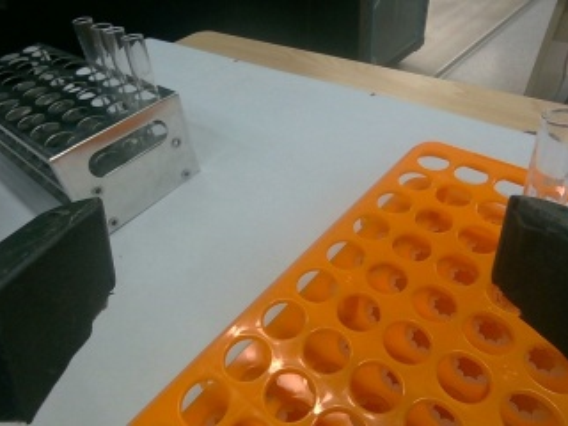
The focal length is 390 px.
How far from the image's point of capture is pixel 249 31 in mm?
1208

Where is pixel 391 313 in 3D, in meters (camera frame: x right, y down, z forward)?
(0.045, 0.042, 0.162)

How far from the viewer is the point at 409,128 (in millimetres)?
346

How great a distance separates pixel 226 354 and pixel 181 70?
0.43 metres

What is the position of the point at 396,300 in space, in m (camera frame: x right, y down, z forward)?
(0.048, 0.037, 0.165)

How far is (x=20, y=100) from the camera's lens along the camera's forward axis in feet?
0.97

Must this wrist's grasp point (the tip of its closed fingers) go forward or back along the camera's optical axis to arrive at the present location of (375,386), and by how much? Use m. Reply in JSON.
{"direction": "forward", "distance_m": 0.030}

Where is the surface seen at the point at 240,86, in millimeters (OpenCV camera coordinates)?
(-50, -146, 442)

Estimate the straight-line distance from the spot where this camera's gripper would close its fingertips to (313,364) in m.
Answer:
0.07

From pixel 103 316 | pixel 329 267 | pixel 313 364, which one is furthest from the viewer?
pixel 103 316

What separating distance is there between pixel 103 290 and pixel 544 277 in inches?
3.46

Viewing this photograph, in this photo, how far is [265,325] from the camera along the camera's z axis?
16.9 centimetres

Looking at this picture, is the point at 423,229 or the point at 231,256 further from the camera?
the point at 231,256

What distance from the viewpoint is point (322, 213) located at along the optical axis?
0.916 feet

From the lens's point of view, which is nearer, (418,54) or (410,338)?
(410,338)

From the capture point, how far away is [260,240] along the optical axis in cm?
26.6

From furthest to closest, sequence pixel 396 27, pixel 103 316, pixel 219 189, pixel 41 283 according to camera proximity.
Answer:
pixel 396 27, pixel 219 189, pixel 103 316, pixel 41 283

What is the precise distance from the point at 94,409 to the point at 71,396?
1.6 cm

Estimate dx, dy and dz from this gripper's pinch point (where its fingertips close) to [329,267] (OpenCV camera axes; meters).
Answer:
(0.015, 0.019, 0.069)

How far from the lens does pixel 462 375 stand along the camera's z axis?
146 millimetres

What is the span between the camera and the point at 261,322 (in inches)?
6.46

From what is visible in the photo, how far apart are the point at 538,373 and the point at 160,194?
0.862 ft

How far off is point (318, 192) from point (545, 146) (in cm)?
17.0

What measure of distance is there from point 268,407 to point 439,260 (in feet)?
0.33

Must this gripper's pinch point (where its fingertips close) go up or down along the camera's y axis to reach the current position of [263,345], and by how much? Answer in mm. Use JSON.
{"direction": "down", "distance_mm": 48}

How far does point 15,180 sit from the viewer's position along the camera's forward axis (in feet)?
1.15
